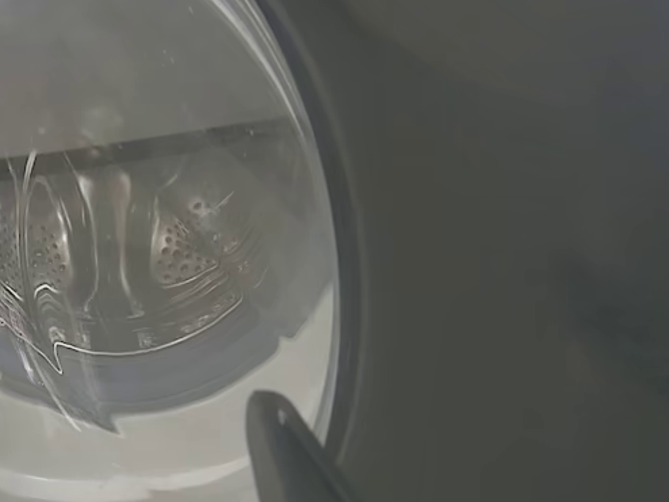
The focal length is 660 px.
Operator: For this image, determine the depth of the point at (627, 487). A rough figure will do.
Robot: 14 centimeters.
Operator: Is the gap between the camera and the point at (662, 30) smaller than 30 centimeters? Return a boolean.
Robot: True
Operator: Tell me how far into the scene the point at (619, 374) sits, measured from the camera. A rough figure will do.
Robot: 14 centimeters.
Operator: please estimate depth for the point at (634, 387)
A rough figure will do.
Robot: 14 centimeters.
